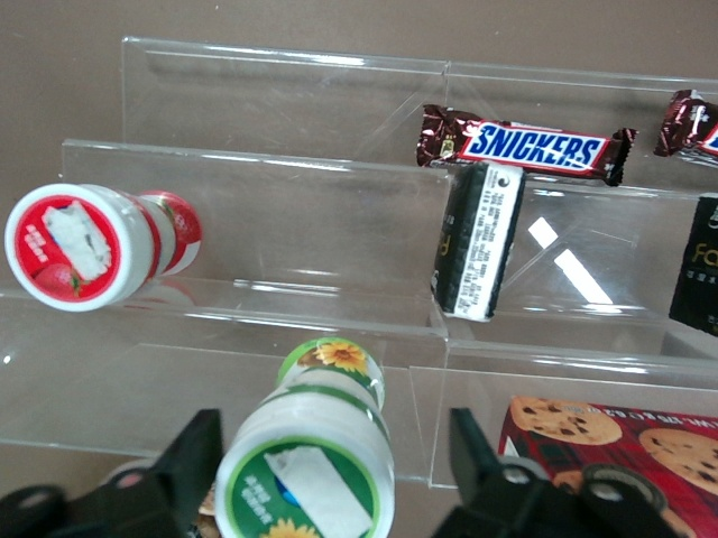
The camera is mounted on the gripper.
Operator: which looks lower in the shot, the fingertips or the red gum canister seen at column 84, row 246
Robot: In the shot, the fingertips appear lower than the red gum canister seen at column 84, row 246.
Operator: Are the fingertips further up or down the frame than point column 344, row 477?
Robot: The fingertips are further up in the frame.
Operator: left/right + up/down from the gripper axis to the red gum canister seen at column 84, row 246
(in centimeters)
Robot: You'd move 10.7 cm left and 6.0 cm up.
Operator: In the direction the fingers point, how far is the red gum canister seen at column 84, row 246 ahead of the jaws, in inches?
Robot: I'd say 1.2 in.
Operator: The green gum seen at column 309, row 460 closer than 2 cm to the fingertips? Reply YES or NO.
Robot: NO
